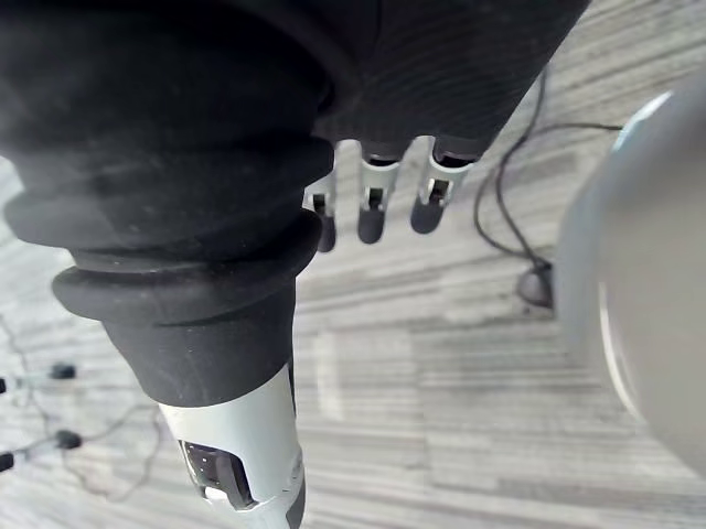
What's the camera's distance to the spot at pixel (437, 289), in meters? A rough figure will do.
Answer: Roughly 0.60 m from the viewpoint.
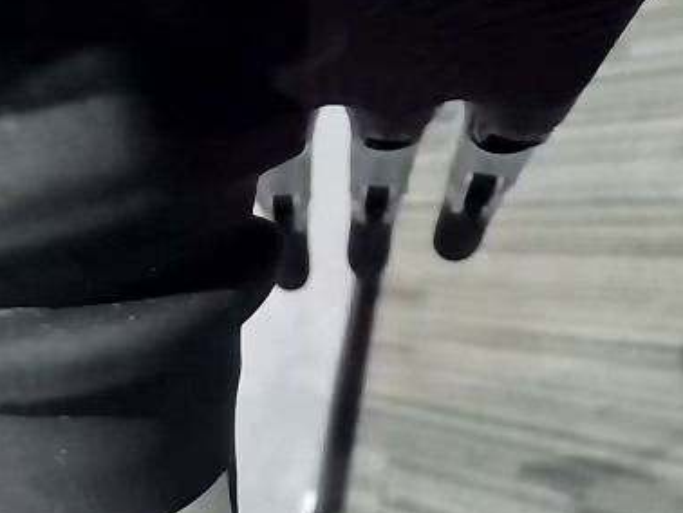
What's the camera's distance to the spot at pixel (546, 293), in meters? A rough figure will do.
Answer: Roughly 0.62 m from the viewpoint.
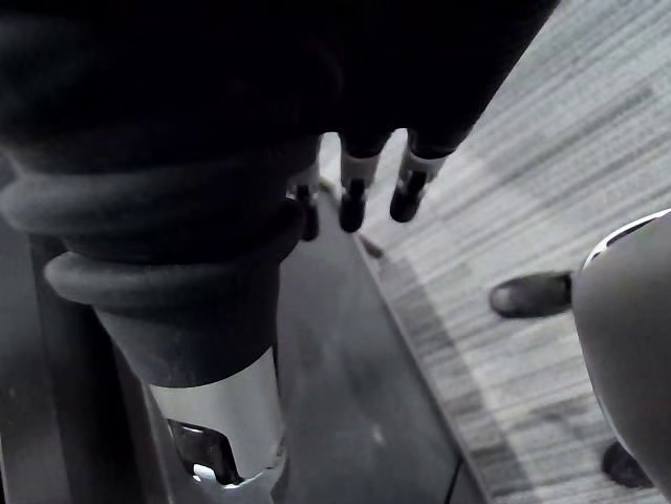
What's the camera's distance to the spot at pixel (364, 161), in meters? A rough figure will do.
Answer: Roughly 0.13 m from the viewpoint.
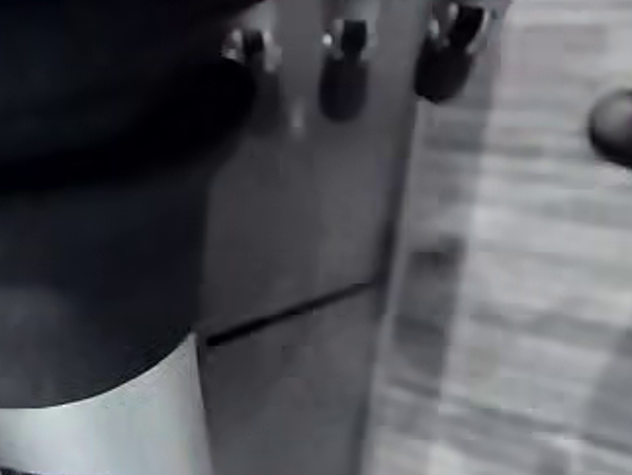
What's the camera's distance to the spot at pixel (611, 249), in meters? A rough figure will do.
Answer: Roughly 0.56 m from the viewpoint.
